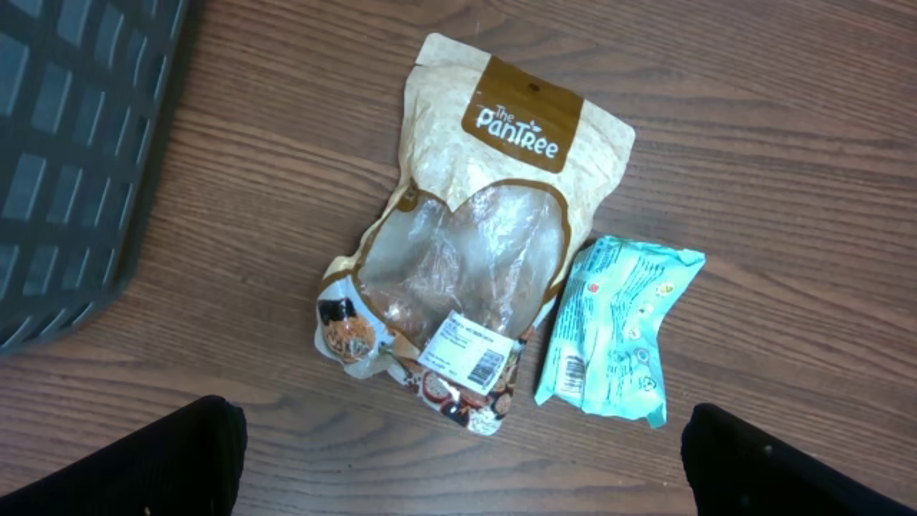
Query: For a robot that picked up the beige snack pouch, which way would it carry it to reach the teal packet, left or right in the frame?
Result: right
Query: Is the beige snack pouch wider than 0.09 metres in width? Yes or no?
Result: yes
